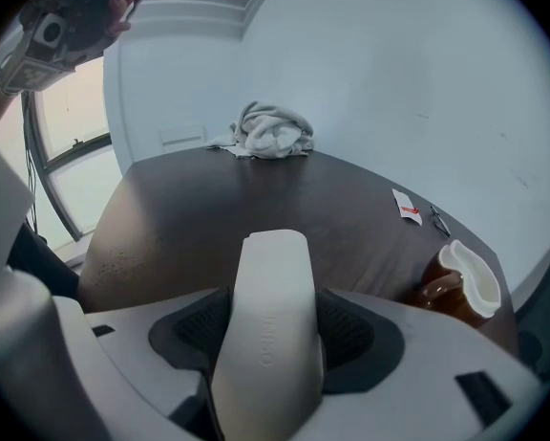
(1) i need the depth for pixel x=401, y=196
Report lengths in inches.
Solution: Around 14.7 in.
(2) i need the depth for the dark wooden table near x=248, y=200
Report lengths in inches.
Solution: Around 10.9 in.
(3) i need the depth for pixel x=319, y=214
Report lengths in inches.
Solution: Around 10.3 in.
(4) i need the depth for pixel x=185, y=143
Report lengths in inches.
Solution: Around 38.0 in.
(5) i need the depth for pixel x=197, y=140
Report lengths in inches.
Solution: Around 39.7 in.
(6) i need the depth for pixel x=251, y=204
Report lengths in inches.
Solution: Around 10.5 in.
